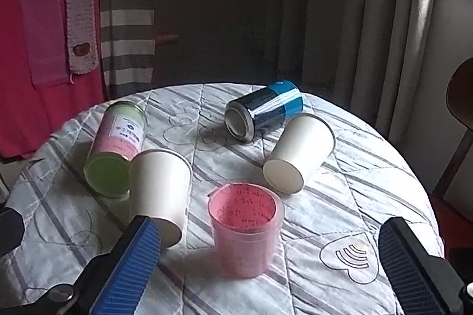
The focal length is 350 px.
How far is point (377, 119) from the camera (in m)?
1.05
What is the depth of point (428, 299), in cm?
7.6
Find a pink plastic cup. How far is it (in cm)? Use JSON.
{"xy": [245, 230], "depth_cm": 28.1}
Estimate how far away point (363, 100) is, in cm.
106.3
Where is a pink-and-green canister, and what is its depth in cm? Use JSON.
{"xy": [117, 149], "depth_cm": 37.9}
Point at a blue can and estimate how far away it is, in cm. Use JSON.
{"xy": [264, 110], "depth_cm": 50.6}
